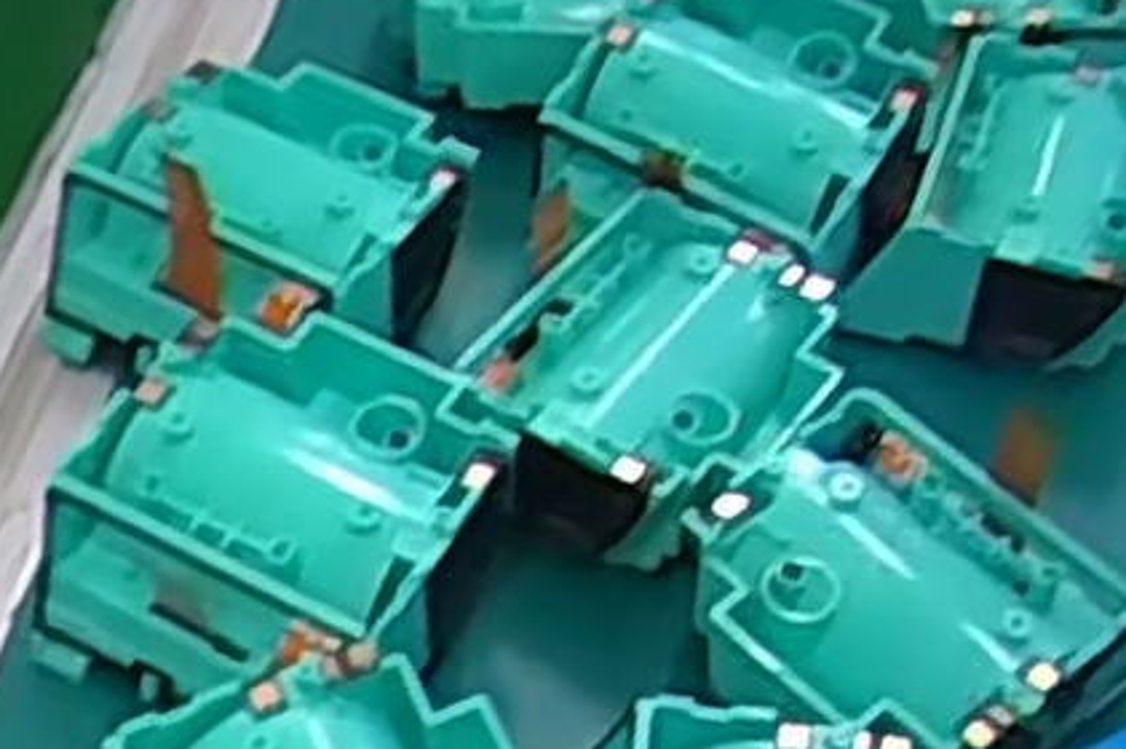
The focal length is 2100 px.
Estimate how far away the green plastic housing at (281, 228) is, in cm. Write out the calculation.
Edge pixels: (59, 216), (465, 187)
Actual span ≈ 9.2 cm
Apparent span = √((465 − 59)² + (216 − 187)²) = 407 px
Distance from the camera = focal length × actual span ÷ apparent span = 2100 × 9.2 ÷ 407 = 47.5 cm
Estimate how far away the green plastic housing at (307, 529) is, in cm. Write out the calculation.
Edge pixels: (49, 484), (492, 484)
Actual span ≈ 8.9 cm
Apparent span = 492 − 49 = 443 px
Distance from the camera = focal length × actual span ÷ apparent span = 2100 × 8.9 ÷ 443 = 42.2 cm
